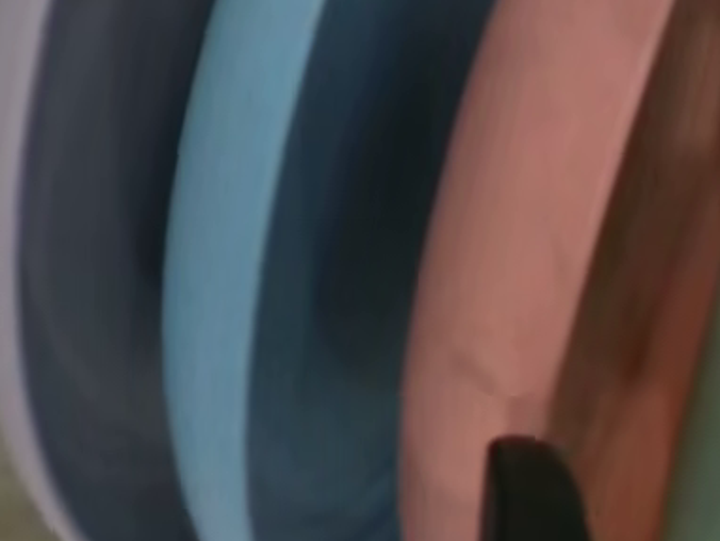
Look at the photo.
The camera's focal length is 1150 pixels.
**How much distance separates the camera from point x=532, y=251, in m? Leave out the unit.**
0.134

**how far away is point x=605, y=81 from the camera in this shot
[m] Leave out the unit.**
0.128

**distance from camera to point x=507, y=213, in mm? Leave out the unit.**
135

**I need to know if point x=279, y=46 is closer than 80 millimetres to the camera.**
No

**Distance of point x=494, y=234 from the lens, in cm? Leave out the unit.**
13.7

